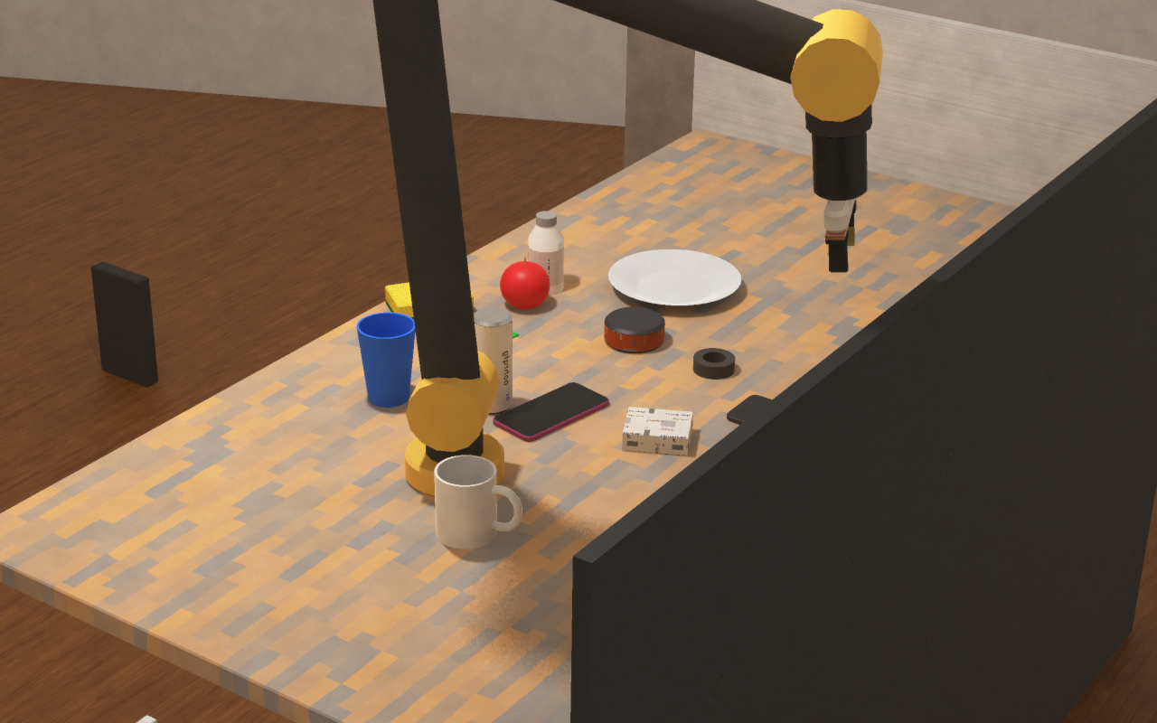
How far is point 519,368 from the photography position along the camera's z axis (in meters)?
2.752

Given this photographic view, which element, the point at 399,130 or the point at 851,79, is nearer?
the point at 851,79

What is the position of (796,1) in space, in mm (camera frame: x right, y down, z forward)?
(365, -603, 3365)

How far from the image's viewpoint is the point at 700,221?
320.7 centimetres

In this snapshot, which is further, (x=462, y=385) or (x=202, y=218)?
(x=202, y=218)

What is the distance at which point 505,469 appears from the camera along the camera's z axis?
2.510 meters

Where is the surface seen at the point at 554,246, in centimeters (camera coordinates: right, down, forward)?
(-3.5, -16.8, 292.4)

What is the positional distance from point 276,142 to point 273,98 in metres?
0.351

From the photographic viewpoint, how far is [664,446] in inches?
100.15

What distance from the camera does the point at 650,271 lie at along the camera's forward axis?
9.919ft

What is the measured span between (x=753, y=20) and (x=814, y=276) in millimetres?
937

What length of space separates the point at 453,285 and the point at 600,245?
80.1 centimetres

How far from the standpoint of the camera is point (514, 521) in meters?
2.334

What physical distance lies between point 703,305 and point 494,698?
3.223 feet

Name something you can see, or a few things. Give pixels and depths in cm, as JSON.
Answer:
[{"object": "cup", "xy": [387, 357], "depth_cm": 260.5}, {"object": "bottle", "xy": [548, 248], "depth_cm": 292.3}]

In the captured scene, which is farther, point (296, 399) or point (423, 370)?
point (296, 399)

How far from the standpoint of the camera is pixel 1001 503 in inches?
105.05

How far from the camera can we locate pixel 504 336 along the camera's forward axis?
258.6cm
